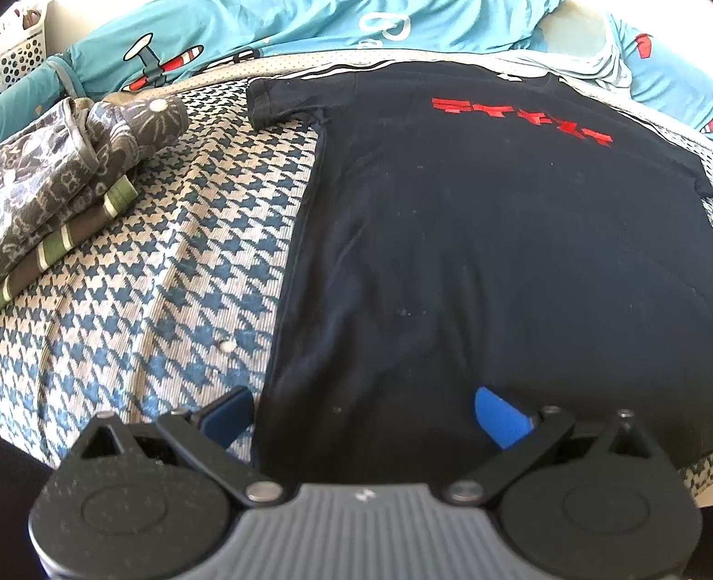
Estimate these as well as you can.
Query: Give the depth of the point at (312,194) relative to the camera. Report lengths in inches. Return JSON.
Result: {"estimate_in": 8.9}
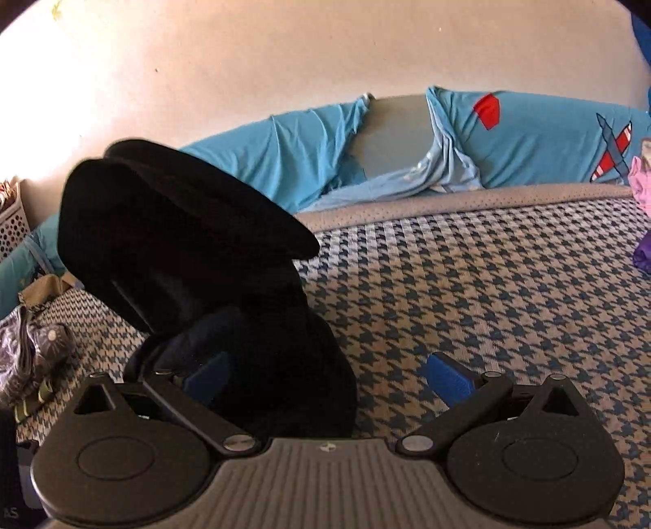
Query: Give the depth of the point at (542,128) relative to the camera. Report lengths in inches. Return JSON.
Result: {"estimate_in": 14.0}
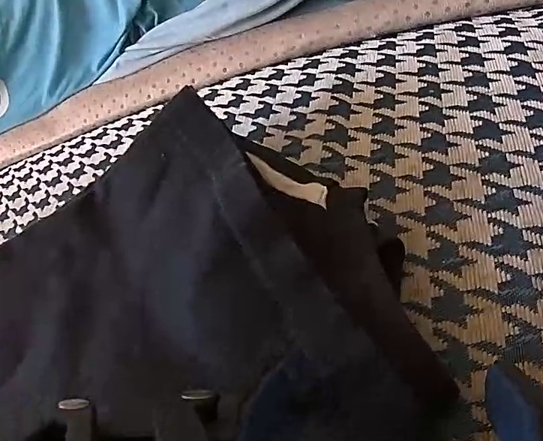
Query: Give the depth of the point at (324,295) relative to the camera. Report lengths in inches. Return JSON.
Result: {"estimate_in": 7.4}
